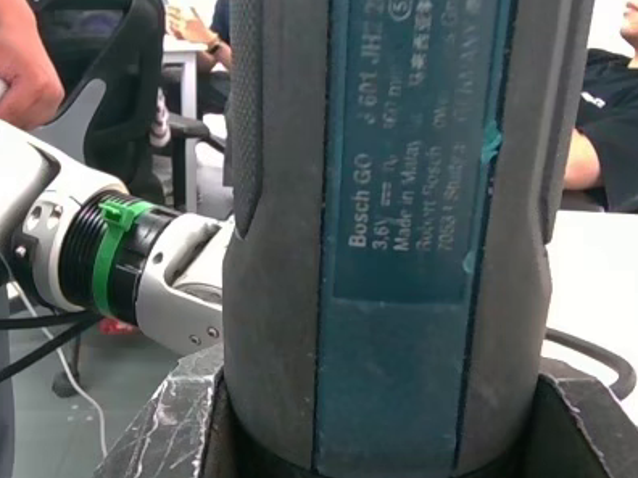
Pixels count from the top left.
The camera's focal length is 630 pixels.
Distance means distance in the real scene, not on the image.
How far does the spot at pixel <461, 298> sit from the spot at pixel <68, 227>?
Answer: approx. 9.6 in
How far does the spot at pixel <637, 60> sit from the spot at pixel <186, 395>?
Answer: approx. 49.3 in
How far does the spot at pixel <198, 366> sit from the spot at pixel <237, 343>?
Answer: approx. 0.4 in
